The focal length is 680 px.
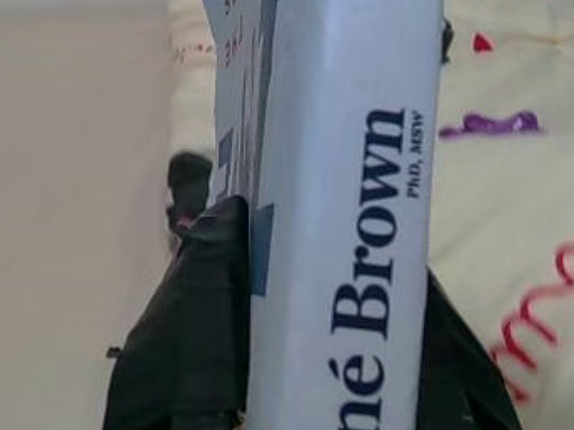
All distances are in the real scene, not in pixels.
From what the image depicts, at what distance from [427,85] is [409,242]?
1.4 centimetres

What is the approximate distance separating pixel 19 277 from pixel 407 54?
424 mm

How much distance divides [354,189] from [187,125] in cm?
45.3

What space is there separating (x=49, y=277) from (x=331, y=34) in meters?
0.414

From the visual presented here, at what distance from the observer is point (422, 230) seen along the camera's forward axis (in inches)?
2.50

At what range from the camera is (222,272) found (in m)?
0.076

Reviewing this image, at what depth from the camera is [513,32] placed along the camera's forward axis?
66.9 centimetres

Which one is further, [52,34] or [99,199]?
[52,34]

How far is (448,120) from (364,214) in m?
0.478

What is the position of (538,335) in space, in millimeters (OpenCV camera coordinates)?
(103, 49, 300)

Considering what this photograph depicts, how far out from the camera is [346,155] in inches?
2.45

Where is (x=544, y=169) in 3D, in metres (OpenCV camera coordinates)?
(0.127, -0.024, 0.351)

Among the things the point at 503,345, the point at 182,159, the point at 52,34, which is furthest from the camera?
the point at 52,34

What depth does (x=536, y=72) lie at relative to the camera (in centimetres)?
59.6

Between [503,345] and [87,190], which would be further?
[87,190]

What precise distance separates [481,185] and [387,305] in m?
0.295

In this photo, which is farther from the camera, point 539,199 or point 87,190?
point 87,190

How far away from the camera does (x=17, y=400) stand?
36.2cm

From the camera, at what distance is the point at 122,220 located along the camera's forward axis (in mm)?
486

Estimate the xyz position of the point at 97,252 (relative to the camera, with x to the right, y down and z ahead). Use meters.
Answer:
(-0.130, 0.026, 0.458)

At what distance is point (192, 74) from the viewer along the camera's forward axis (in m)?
0.581

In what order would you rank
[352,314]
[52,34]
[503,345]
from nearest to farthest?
[352,314] → [503,345] → [52,34]

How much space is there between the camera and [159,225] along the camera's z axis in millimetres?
480
